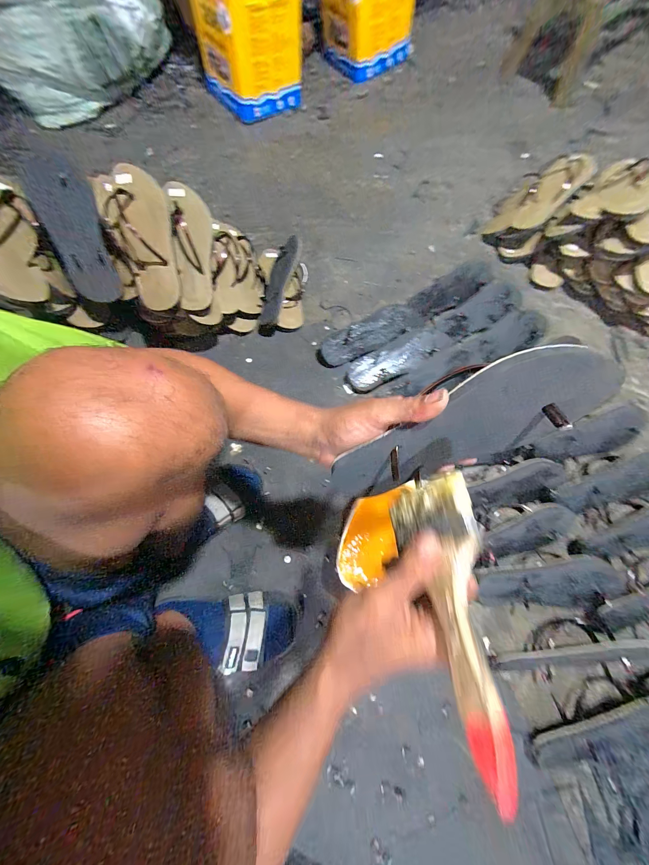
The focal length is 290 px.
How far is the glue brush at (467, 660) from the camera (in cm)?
19.3
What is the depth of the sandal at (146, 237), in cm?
52.3
